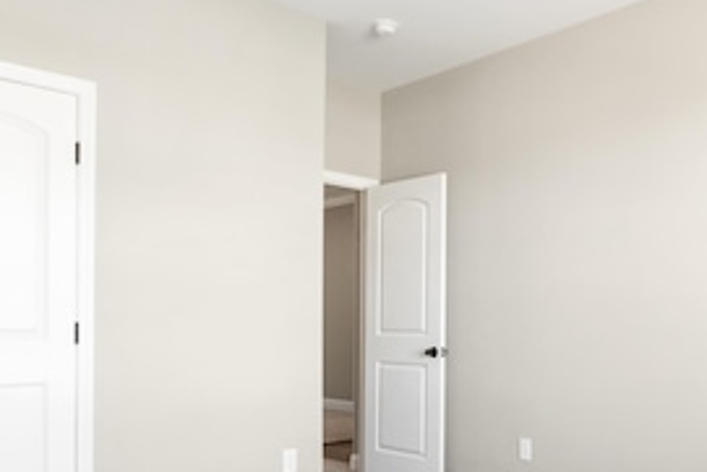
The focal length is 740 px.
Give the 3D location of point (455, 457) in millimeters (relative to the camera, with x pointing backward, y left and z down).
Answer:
(-4616, -677, 1441)

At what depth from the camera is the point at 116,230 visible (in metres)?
3.53

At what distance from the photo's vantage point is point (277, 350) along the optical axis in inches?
157

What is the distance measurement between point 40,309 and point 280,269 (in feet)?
3.85

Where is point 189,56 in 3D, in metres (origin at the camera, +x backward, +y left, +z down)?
(-3.83, 0.75, -0.85)

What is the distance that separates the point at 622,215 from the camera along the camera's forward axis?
12.4 feet

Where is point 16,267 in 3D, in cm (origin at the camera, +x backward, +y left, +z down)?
(-327, 132, 15)

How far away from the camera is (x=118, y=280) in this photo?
138 inches

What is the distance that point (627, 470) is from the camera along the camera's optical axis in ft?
11.9

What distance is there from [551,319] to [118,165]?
2.38 m

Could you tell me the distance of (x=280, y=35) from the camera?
13.6 ft

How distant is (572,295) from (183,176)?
2139mm

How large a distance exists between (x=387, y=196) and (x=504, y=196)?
97cm

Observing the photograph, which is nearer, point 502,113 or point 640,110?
point 640,110

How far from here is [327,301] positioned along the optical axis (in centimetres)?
819

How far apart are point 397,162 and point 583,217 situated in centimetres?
164

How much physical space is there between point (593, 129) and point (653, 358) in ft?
4.33

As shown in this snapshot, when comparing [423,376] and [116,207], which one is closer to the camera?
[116,207]

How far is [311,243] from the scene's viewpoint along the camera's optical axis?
4174 millimetres

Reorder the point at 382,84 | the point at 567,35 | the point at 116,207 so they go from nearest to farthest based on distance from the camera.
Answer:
the point at 116,207 < the point at 567,35 < the point at 382,84

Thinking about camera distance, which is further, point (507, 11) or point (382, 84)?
point (382, 84)

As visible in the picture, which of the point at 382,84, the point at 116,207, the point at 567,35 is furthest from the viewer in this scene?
the point at 382,84

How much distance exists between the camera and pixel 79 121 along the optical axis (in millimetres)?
3479
